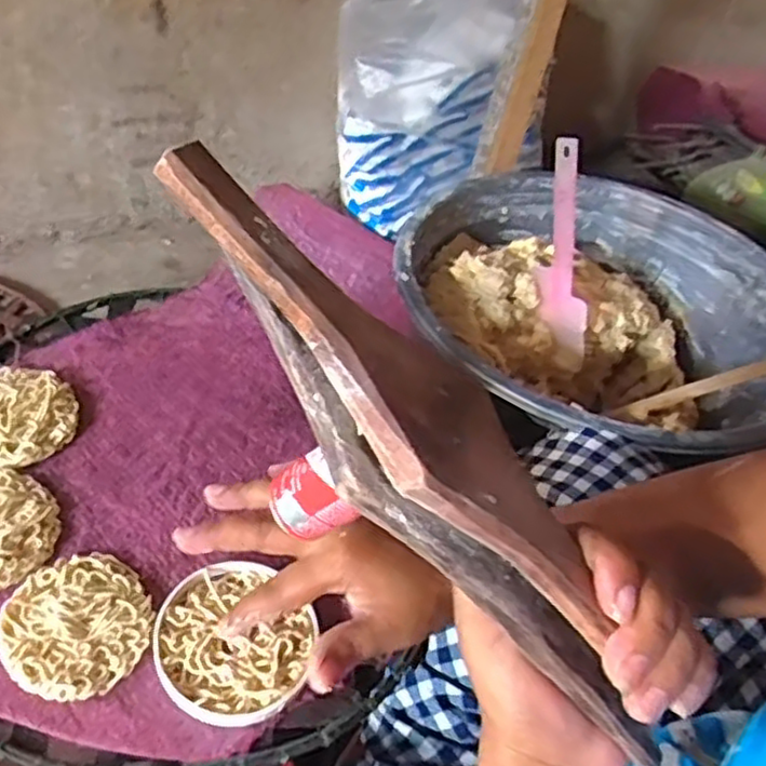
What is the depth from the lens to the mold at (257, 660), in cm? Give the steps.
Opposite edges: (152, 635), (319, 635)
True span parallel to the image plane ≈ 9.1 cm
Span in the image = 319 − 152 = 167 px
Focal length ≈ 750 px
Depth = focal length × true span ÷ span in the image = 750 × 9.1 ÷ 167 = 40.9 cm
